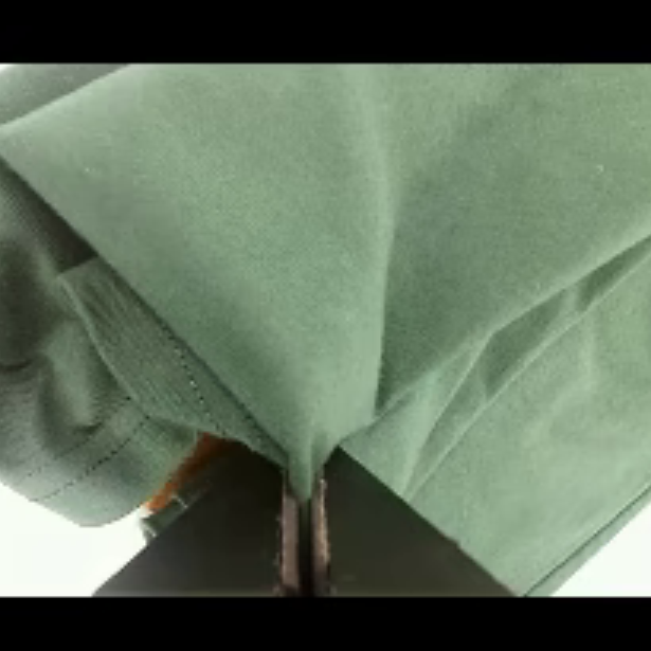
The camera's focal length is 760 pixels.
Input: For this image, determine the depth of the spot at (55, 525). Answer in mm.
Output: 200 millimetres.
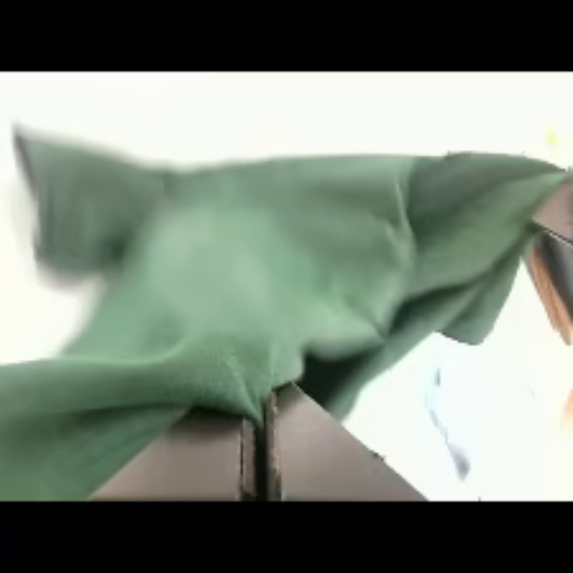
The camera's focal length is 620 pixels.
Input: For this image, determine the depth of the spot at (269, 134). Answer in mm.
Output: 661 millimetres.
